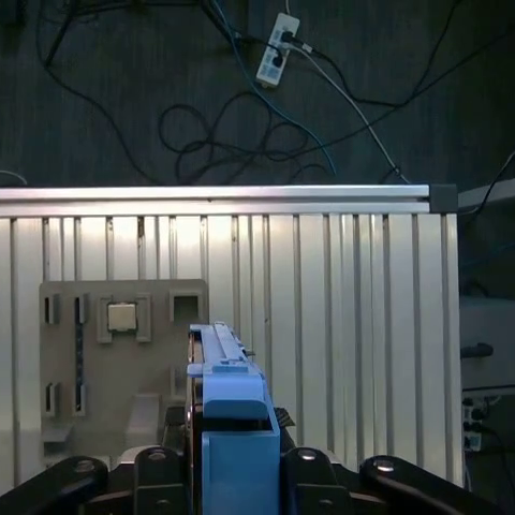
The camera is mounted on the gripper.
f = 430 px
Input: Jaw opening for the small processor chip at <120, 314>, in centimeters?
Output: 3.4 cm
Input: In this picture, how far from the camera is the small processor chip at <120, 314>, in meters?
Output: 0.516 m
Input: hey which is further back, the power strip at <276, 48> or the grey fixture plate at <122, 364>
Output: the power strip
